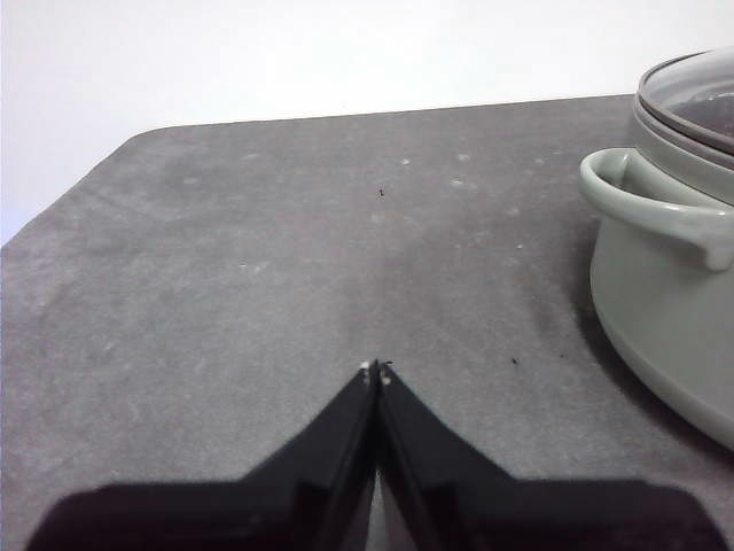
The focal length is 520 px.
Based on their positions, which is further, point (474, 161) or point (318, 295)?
point (474, 161)

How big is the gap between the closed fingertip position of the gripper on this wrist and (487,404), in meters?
0.160

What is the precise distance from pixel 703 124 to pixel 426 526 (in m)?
0.303

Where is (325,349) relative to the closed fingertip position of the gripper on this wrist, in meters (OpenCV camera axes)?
(-0.031, 0.019, 0.190)

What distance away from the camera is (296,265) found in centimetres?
40.8

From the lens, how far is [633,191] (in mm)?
234

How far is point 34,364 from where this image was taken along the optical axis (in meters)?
0.330

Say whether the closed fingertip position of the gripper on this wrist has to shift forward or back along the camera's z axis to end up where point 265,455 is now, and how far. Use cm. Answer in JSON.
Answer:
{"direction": "forward", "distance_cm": 12.7}

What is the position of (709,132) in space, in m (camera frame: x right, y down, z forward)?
(0.125, -0.054, 0.197)

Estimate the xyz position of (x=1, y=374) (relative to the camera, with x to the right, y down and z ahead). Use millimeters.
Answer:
(-232, 61, 324)

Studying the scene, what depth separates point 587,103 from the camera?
2.332 ft

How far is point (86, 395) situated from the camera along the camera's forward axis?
0.304m

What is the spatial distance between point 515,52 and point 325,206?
397 mm

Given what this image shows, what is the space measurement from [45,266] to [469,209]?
363 mm

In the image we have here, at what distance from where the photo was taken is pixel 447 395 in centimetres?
28.3

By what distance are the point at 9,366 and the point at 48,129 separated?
0.538m

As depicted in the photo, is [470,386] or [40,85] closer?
[470,386]

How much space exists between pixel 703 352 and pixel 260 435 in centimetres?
20.7

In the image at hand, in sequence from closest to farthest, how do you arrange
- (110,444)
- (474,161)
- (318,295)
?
1. (110,444)
2. (318,295)
3. (474,161)

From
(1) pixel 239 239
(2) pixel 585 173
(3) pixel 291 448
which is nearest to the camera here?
(3) pixel 291 448

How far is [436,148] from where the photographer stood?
0.607m

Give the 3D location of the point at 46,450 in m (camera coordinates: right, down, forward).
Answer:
(-0.171, 0.091, 0.272)

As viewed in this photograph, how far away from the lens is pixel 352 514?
96 mm

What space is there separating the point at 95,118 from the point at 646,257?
2.453 ft

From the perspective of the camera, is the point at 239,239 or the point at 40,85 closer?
the point at 239,239

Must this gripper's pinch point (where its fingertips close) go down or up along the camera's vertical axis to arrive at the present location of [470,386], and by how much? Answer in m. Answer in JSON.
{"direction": "down", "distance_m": 0.034}

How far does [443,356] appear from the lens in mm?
309
